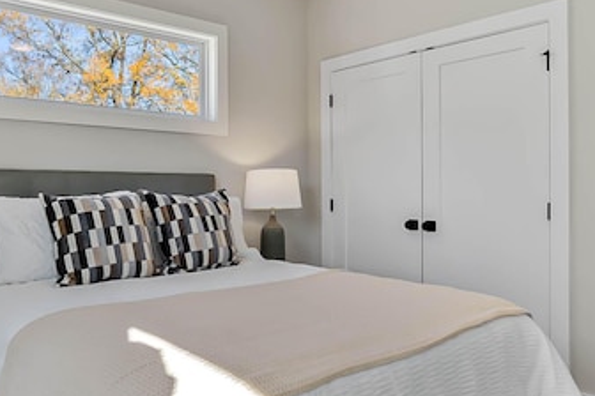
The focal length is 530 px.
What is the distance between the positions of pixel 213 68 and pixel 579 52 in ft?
7.27

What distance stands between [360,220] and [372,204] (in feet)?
0.54

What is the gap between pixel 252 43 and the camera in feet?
12.9

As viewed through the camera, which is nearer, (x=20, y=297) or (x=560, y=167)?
(x=20, y=297)

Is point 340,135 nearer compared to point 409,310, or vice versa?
point 409,310

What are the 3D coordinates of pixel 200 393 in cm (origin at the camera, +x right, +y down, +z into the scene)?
(-21, 42, 114)

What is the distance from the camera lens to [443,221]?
3464mm

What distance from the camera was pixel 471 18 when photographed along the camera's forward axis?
3298 mm

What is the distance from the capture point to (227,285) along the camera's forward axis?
230 centimetres

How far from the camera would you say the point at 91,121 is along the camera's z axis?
3.02 metres

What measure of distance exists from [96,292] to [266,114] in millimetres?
2227

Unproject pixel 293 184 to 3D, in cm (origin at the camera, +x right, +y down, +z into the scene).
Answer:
(-4, -9, 368)

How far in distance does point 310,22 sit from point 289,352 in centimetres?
345

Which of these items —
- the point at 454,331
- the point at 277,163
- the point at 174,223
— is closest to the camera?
the point at 454,331

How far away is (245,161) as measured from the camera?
3.83 metres

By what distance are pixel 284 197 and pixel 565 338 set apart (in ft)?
5.99

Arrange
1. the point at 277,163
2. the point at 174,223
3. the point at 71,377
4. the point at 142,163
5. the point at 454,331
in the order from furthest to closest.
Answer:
the point at 277,163 → the point at 142,163 → the point at 174,223 → the point at 454,331 → the point at 71,377

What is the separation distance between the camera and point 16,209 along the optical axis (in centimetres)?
244

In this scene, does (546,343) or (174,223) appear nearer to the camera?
(546,343)

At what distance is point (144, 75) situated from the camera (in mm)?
3365

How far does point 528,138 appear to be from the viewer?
3.08m

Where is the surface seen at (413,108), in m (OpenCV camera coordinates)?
(0.76, -0.60, 3.60)

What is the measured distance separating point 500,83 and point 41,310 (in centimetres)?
270
